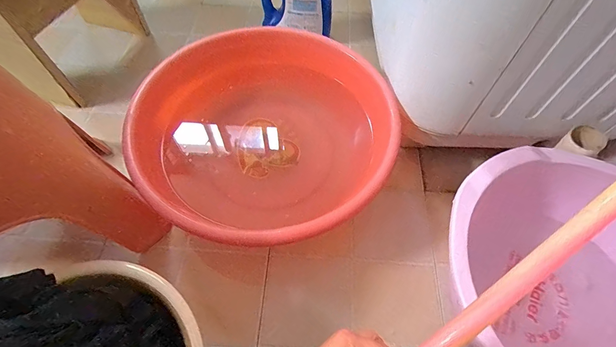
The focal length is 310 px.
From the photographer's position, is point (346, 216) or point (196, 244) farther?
point (196, 244)

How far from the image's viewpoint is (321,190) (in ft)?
1.955

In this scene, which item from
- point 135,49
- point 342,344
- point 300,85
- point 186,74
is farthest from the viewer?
point 135,49

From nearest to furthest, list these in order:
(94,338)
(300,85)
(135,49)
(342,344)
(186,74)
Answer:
(342,344), (94,338), (186,74), (300,85), (135,49)

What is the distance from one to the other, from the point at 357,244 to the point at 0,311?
0.477m

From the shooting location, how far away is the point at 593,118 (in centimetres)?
51.2

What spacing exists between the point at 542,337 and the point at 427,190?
296mm

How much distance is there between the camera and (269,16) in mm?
850

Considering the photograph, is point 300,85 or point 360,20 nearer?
point 300,85

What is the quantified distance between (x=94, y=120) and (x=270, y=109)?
404 millimetres

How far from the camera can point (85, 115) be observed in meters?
0.705

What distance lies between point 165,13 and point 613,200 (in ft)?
4.029

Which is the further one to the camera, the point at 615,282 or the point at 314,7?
the point at 314,7

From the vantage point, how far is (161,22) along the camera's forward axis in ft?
3.532

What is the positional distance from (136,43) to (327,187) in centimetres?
71.6

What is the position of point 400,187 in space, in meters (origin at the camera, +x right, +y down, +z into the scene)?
(0.192, 0.029, 0.646)

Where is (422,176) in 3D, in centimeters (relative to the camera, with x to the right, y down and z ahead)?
(24.1, 0.7, 65.8)

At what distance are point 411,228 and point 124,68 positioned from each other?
897mm

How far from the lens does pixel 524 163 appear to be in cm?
46.0

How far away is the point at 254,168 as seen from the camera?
619 millimetres

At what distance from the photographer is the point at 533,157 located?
18.25 inches

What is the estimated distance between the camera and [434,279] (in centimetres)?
54.5

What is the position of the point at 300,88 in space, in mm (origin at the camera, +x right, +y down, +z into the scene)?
(-18, -189, 697)
